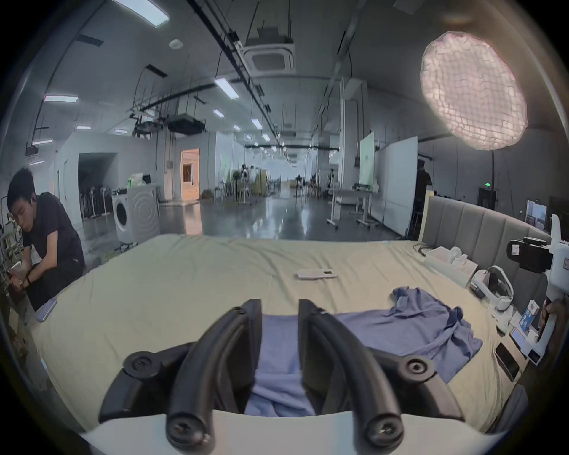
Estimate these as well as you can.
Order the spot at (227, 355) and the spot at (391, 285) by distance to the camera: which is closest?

The spot at (227, 355)

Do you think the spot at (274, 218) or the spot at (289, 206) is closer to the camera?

The spot at (274, 218)

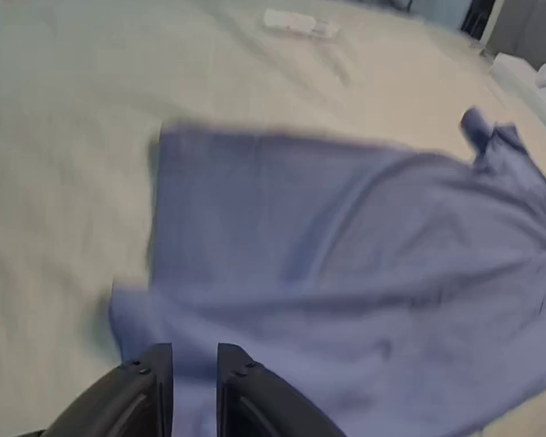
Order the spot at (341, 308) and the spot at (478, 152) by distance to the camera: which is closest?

The spot at (341, 308)

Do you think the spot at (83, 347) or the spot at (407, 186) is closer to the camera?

The spot at (83, 347)

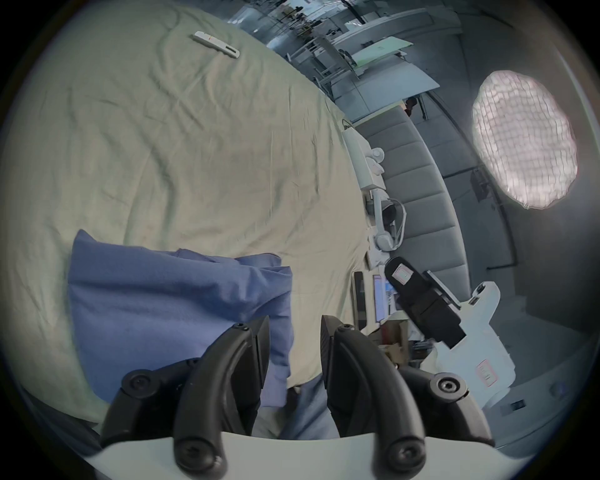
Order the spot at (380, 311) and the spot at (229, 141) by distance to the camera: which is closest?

The spot at (229, 141)

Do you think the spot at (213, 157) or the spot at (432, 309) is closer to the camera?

The spot at (432, 309)

